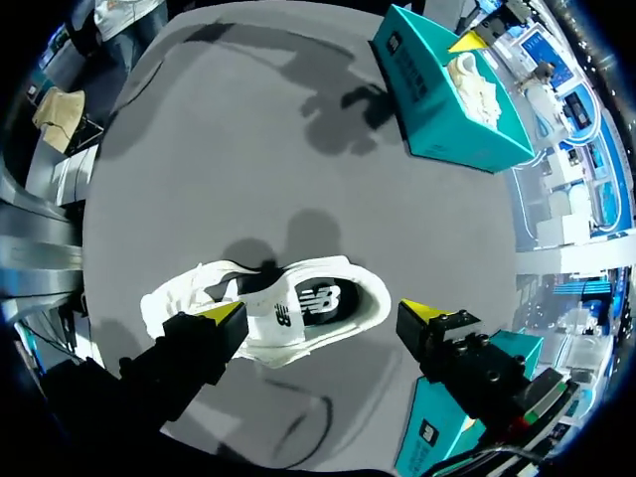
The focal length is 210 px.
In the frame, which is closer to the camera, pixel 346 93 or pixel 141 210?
pixel 141 210

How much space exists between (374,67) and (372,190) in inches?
12.25

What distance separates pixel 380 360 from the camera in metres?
0.28

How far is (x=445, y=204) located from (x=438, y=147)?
0.343 ft

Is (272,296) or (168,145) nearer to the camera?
(272,296)

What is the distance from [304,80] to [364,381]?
0.52 meters

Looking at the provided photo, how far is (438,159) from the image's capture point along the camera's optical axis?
0.35 meters

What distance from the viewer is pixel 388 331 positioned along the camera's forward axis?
11.21 inches

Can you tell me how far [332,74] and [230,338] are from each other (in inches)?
17.16

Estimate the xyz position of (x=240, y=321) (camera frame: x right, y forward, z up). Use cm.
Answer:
(-4.3, 9.8, -4.9)

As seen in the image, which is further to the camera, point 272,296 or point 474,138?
point 474,138

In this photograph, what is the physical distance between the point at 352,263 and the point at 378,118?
10.12 inches

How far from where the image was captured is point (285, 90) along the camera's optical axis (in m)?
0.30

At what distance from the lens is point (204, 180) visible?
0.26m

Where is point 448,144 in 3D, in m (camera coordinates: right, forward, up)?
(0.210, 0.285, 0.141)

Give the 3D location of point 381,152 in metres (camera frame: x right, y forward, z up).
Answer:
(0.096, 0.322, 0.127)

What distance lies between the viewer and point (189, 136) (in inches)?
10.14

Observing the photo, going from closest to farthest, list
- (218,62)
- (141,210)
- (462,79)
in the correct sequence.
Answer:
(141,210) < (218,62) < (462,79)

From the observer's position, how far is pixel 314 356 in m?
0.26

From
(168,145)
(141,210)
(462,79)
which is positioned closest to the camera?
(141,210)

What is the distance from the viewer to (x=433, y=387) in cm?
24.6

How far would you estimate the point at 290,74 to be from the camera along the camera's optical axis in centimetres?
31.1

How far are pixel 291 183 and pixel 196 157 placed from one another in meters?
0.15
